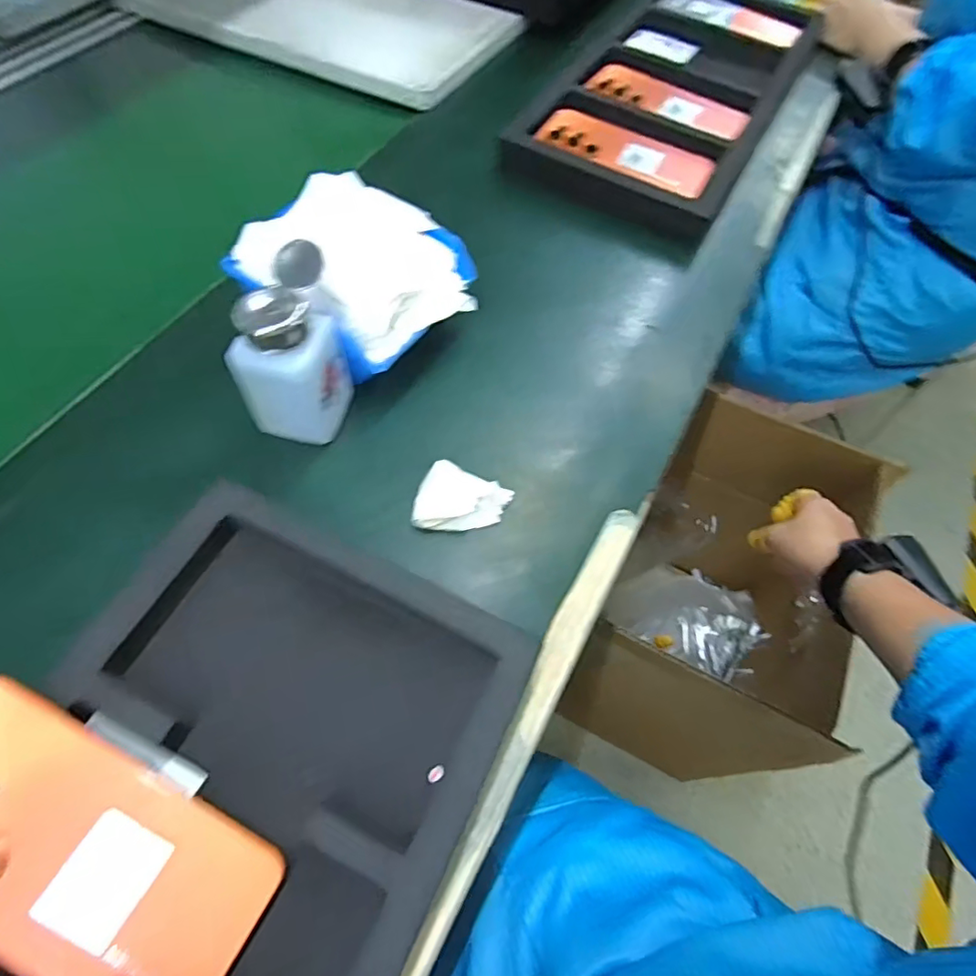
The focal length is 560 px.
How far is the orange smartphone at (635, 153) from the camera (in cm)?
55.7
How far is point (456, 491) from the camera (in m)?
0.359
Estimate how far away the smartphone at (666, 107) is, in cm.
61.1
